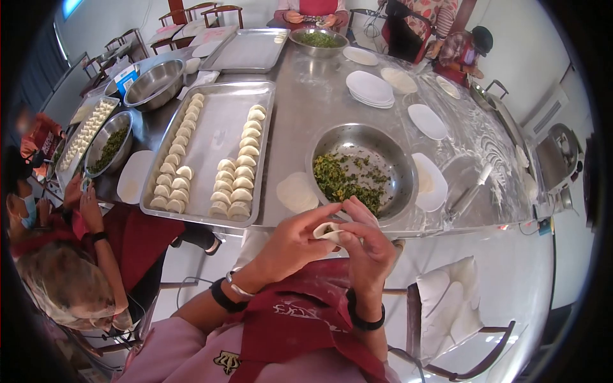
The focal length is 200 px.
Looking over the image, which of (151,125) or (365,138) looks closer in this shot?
(365,138)

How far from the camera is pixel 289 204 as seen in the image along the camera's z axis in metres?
0.478

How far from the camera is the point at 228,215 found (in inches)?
17.13

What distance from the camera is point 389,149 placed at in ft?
1.702

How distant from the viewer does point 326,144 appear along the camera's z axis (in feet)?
1.677

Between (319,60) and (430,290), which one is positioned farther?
(319,60)

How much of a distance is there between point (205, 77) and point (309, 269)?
803mm

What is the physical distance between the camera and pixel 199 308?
0.760ft

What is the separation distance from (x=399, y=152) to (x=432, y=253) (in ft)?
3.316

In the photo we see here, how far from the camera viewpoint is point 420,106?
0.701 m

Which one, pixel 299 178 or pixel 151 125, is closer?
pixel 299 178

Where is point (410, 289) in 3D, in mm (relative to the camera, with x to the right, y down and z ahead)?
(415, 402, 577)

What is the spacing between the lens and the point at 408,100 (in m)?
0.733

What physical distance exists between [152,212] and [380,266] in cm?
51.4

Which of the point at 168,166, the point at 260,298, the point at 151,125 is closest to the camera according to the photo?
the point at 260,298

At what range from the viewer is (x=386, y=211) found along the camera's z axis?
44.8cm

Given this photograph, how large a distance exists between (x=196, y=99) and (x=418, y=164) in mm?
796

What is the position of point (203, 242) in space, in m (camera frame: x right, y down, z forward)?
(-0.499, 0.299, 0.878)

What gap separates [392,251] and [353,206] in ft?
0.283

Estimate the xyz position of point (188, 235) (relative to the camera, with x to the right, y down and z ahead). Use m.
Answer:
(-0.581, 0.264, 0.862)

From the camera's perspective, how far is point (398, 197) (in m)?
0.467

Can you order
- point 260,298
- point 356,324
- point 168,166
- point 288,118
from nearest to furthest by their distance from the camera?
1. point 356,324
2. point 260,298
3. point 168,166
4. point 288,118

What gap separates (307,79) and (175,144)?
547 mm
